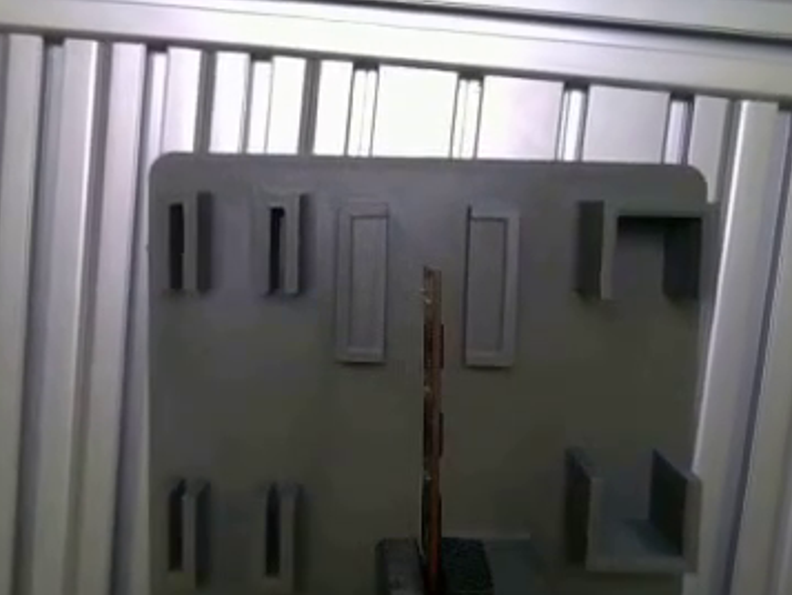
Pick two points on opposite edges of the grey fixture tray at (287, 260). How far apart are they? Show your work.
Physical size: about 20.3 cm
Edge pixels: (151, 400), (693, 400)
Apparent size = 693 - 151 = 542 px
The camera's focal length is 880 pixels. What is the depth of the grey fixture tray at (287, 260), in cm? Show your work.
Depth = focal length * physical size / apparent size = 880 * 20.3 / 542 = 33.0 cm
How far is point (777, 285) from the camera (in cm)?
32.9
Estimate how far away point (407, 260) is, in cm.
32.2
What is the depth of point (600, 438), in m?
0.328
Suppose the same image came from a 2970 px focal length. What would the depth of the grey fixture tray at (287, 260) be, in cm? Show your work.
Depth = focal length * physical size / apparent size = 2970 * 20.3 / 542 = 111.2 cm
